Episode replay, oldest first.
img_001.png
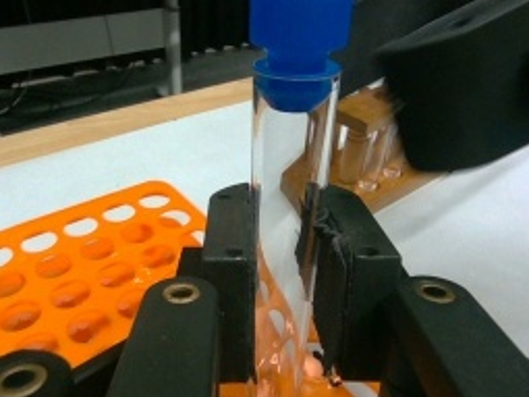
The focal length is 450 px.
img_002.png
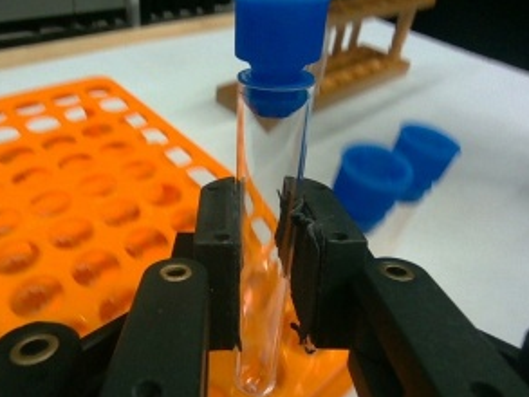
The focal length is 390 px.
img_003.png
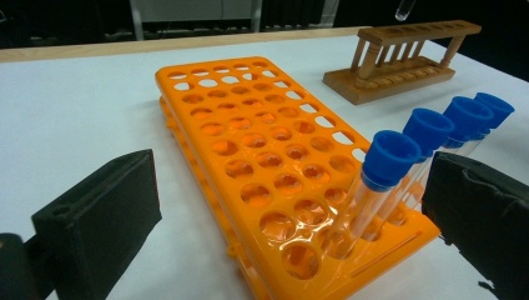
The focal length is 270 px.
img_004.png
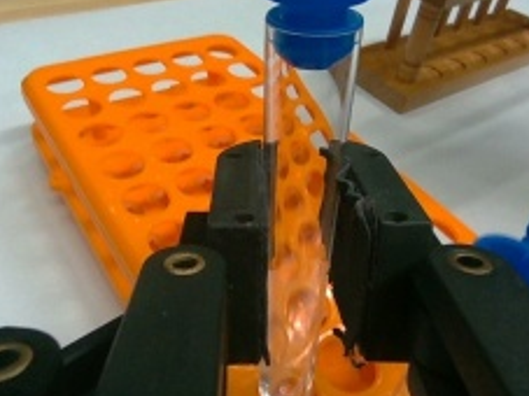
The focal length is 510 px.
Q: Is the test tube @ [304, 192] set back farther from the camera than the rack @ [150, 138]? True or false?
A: False
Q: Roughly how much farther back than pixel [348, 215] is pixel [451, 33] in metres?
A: 0.347 meters
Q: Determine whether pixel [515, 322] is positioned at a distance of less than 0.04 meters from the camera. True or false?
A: False
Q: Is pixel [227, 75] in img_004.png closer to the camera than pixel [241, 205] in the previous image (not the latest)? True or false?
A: False
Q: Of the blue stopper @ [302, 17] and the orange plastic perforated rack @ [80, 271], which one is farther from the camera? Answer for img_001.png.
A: The orange plastic perforated rack
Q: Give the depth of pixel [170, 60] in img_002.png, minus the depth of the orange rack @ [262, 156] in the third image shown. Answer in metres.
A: 0.232 meters
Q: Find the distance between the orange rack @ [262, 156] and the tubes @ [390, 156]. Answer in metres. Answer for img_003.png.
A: 0.105 meters
